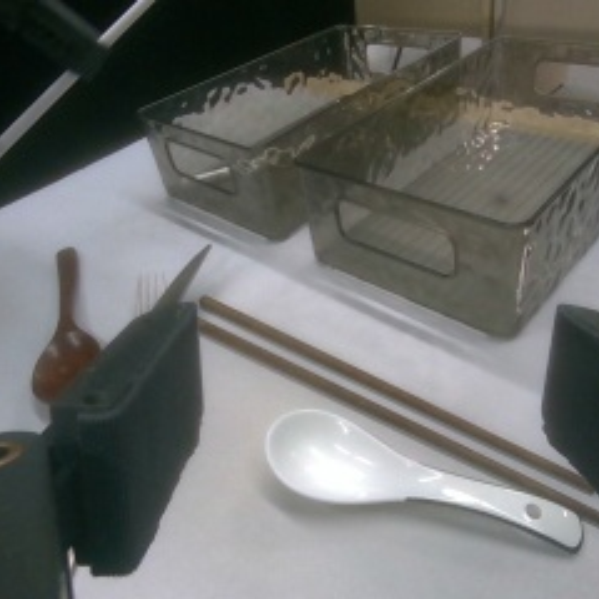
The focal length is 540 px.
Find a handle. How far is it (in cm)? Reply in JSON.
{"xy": [520, 507], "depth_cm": 21.5}
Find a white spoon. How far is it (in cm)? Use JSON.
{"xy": [333, 462], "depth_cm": 24.9}
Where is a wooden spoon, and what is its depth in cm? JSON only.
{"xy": [73, 350], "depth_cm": 31.1}
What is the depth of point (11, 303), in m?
0.40
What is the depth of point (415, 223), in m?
0.29
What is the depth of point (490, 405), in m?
0.27
